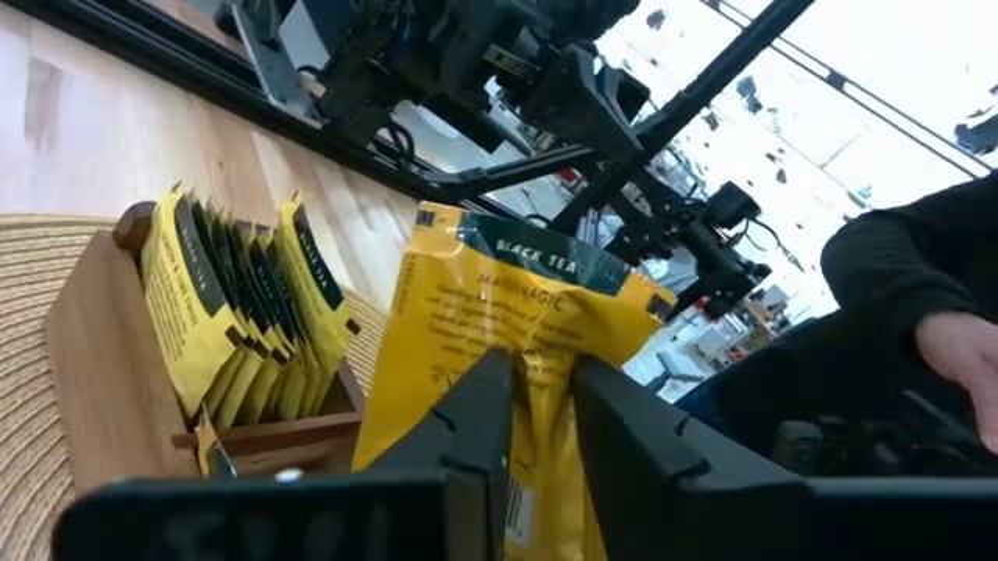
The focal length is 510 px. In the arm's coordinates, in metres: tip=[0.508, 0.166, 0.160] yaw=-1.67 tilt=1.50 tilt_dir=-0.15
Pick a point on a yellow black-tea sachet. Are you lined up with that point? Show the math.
Yellow black-tea sachet: at (515, 337)
Going straight down, the gripper lands at: (550, 373)
Gap right in the image ~ -0.012 m
Gap up in the image ~ -0.001 m
Image right, in the arm's axes = (cos(yaw), sin(yaw)) = (cos(-1.67), sin(-1.67)) = (-0.099, -0.995)
Image up, in the arm's axes = (-sin(yaw), cos(yaw)) = (0.995, -0.099)
Move = gap right * image right + gap up * image up = -0.012 * (-0.099, -0.995) + (-0.001) * (0.995, -0.099) = (0.000, 0.012) m
Goal = tip + move = (0.508, 0.166) + (0.000, 0.012) = (0.508, 0.178) m
Length of the move = sqrt(0.000**2 + 0.012**2) = 0.012 m
Lined up (within 0.02 m)? 0.012 < 0.02, so yes
